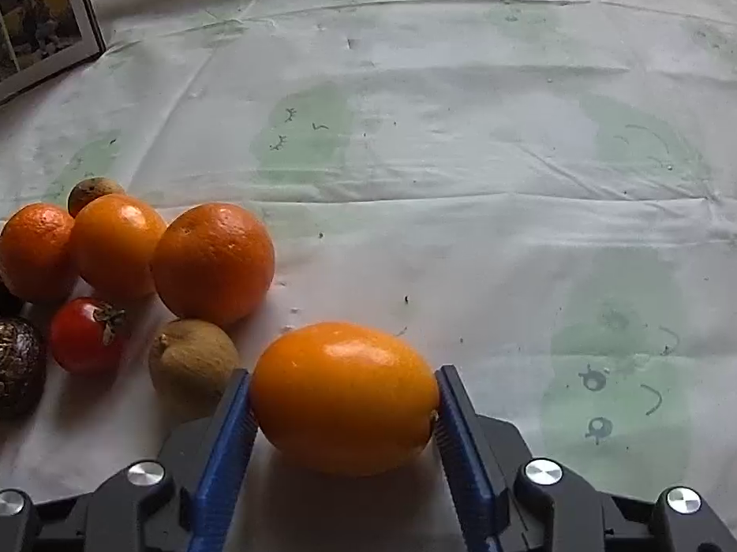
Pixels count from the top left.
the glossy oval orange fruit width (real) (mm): 42
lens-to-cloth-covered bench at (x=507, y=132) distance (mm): 192
